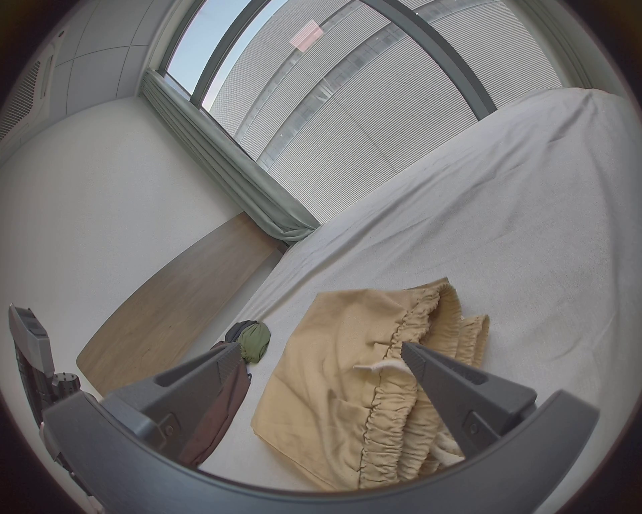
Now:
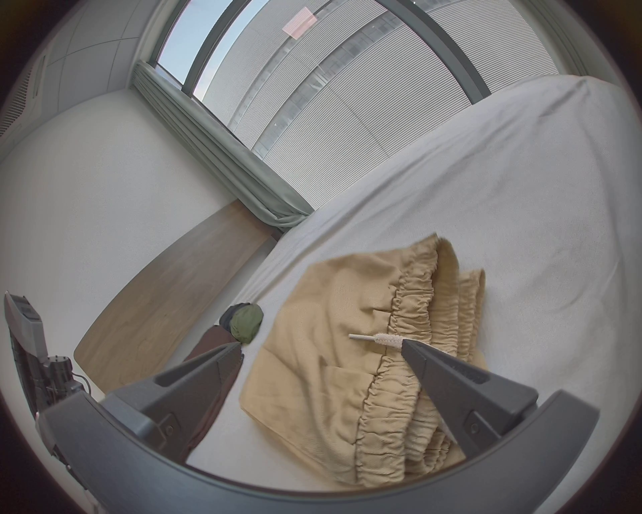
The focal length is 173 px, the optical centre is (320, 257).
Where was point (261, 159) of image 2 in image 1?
[267, 171]
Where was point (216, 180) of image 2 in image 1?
[223, 192]
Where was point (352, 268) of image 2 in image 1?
[363, 304]
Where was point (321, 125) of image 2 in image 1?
[328, 140]
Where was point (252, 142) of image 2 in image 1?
[258, 153]
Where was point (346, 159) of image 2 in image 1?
[353, 174]
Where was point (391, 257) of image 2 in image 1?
[401, 298]
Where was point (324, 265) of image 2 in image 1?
[335, 296]
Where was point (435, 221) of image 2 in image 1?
[444, 256]
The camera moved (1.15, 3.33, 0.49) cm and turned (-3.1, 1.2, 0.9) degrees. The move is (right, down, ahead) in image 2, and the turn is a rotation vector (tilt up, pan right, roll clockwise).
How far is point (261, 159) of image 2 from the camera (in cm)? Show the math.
Same point in image 1: (267, 171)
Lens distortion: too large to triangulate
Estimated depth ≈ 113.7 cm
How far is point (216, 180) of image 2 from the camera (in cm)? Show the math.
Same point in image 1: (223, 192)
Lens distortion: too large to triangulate
Estimated depth ≈ 119.4 cm
